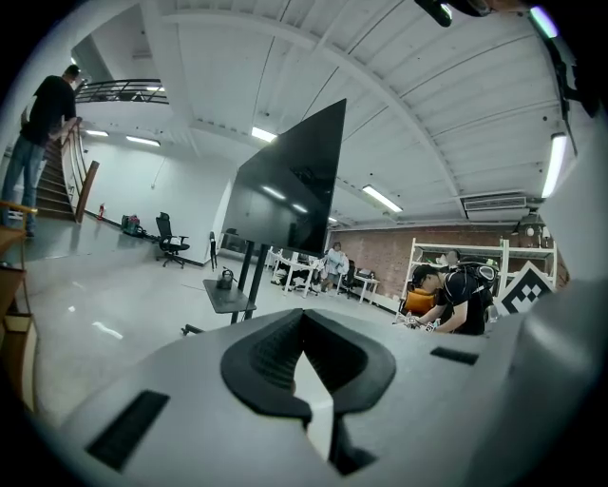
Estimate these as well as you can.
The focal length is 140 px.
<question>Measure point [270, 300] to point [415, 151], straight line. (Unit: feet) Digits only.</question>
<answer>11.5</answer>
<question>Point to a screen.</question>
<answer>[285, 190]</answer>
